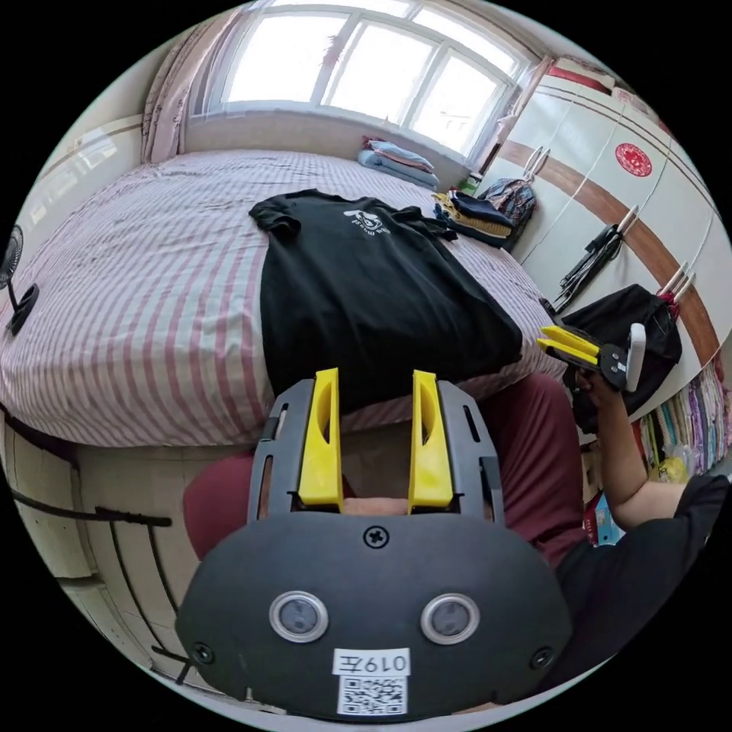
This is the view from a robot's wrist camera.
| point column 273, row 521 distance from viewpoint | 2 inches |
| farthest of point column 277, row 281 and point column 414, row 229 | point column 414, row 229 |
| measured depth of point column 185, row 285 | 10 inches |
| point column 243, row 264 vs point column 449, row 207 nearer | point column 243, row 264 |
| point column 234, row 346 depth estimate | 9 inches |
